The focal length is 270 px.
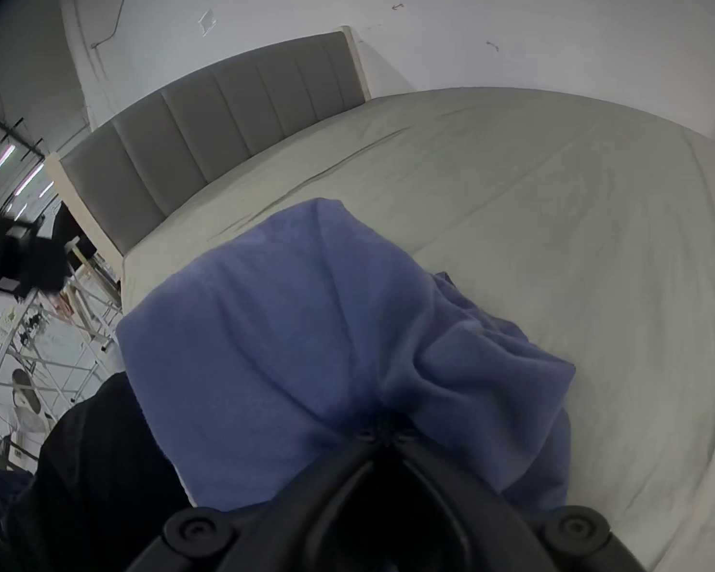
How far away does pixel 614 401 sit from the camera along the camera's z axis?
7.8cm

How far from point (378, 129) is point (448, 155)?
256mm

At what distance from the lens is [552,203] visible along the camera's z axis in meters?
0.184

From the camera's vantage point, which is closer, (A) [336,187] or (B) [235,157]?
(A) [336,187]

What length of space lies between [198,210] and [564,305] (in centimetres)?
62.0

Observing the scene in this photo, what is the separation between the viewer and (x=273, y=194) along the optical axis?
383 millimetres

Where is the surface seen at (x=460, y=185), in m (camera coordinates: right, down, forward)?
(0.096, -0.098, 0.240)

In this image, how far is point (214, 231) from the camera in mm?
368

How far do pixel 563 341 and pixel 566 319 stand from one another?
0.015 metres

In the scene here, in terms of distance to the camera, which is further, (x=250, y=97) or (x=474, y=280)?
(x=250, y=97)

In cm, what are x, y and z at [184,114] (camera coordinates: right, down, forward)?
(-49.5, -48.7, 58.2)

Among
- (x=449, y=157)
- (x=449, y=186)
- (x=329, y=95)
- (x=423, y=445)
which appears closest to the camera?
(x=423, y=445)

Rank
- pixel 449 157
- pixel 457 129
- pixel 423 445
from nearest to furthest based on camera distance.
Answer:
pixel 423 445
pixel 449 157
pixel 457 129

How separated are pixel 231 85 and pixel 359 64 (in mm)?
618

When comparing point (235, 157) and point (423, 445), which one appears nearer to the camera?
point (423, 445)

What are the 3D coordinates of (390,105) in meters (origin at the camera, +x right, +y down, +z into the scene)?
(0.087, -0.550, 0.716)

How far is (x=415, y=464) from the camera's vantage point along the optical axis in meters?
0.068

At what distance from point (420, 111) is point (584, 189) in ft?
1.591

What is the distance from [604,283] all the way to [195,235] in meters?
0.504

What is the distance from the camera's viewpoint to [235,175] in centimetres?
63.9

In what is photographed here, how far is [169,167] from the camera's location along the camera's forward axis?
61.0 centimetres

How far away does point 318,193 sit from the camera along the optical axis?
322 mm

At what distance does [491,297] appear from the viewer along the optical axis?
14.3 cm
